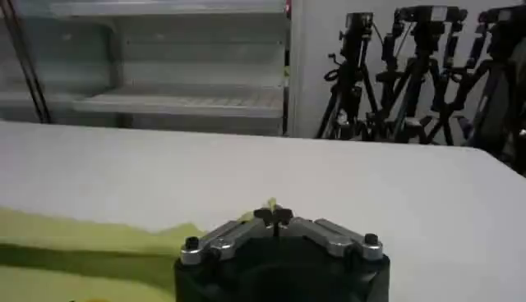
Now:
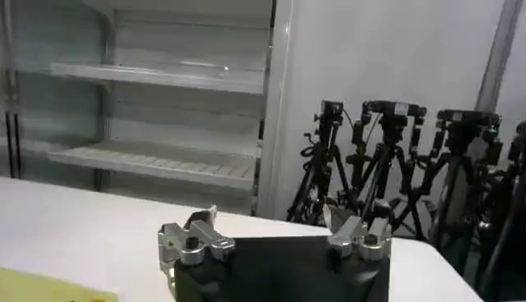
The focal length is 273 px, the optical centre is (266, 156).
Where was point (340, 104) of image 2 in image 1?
[370, 14]
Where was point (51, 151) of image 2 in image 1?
[73, 100]
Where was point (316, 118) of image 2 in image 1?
[342, 36]
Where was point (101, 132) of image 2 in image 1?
[116, 78]
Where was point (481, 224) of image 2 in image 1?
[522, 132]
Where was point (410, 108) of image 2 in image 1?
[449, 12]
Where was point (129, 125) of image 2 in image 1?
[143, 67]
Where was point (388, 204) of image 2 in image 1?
[419, 123]
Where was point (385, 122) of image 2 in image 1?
[419, 32]
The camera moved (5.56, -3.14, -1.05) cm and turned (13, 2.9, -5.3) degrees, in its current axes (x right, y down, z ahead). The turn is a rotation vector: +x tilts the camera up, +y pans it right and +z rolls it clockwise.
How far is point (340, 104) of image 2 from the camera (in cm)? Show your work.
In image 1: (370, 14)
Lens distortion: small
Corrected for the turn = (370, 14) rotated by (-13, -2.9, 5.3) degrees = (356, 95)
Disparity in x = 356 - 340 = 16 px
Pixels from centre = 356 - 266 = 90 px
Depth = (focal length · move right - pixels from centre · move ahead) / disparity = (273 · 5.56 - 90 · (-1.05)) / 16 = (1517.88 - (-94.5)) / 16 = 1612.38 / 16 = 100.8 cm
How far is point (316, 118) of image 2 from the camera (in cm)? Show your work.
In image 1: (342, 36)
Lens distortion: small
Corrected for the turn = (342, 36) rotated by (-13, -2.9, 5.3) degrees = (330, 111)
Disparity in x = 330 - 316 = 14 px
Pixels from centre = 330 - 266 = 64 px
Depth = (focal length · move right - pixels from centre · move ahead) / disparity = (273 · 5.56 - 64 · (-1.05)) / 14 = (1517.88 - (-67.2)) / 14 = 1585.08 / 14 = 113.2 cm
